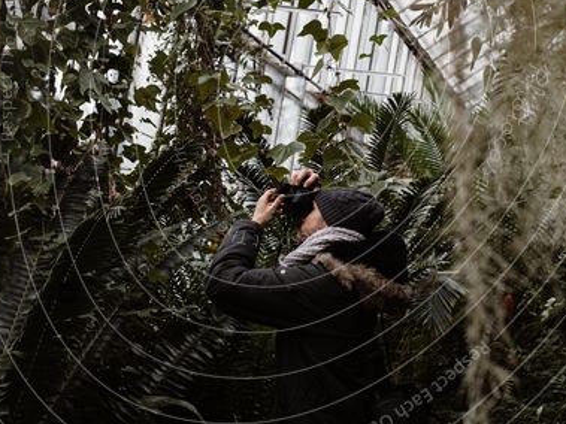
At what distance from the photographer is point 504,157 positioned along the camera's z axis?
82.7 inches

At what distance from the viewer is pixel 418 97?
2459 mm

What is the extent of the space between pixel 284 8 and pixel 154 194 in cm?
72

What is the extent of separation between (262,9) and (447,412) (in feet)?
4.16

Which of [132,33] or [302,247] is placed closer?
[302,247]

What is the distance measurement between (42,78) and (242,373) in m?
0.92

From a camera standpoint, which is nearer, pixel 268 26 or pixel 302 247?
pixel 302 247

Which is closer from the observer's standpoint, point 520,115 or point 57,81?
point 520,115

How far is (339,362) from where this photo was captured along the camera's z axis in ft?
6.92

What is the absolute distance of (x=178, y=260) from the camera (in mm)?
2388

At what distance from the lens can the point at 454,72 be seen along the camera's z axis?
213 cm

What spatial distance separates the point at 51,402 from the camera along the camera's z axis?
209cm

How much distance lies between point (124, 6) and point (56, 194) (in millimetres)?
605

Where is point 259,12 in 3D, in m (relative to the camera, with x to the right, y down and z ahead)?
(-0.07, -0.59, 2.75)

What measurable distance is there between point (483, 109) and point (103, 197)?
0.98 metres

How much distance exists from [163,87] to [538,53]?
3.70ft

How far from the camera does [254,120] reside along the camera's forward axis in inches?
107

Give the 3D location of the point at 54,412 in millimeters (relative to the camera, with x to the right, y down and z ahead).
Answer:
(-488, 427, 2079)

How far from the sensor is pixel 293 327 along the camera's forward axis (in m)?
2.11

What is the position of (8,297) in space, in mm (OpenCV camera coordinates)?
(-606, 187, 2124)

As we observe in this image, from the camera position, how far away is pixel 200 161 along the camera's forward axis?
100 inches
